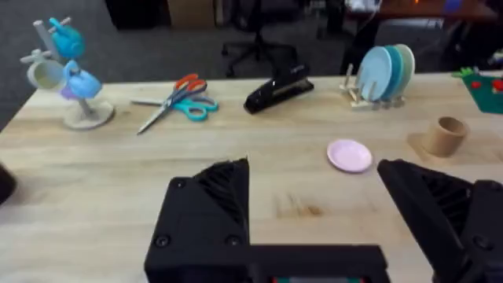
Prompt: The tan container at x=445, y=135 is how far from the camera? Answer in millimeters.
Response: Around 507 mm

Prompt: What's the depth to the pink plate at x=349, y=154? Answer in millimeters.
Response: Around 537 mm

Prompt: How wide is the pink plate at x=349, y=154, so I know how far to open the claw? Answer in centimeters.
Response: Around 8.2 cm

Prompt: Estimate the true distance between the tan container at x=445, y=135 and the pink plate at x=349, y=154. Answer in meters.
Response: Around 0.166 m

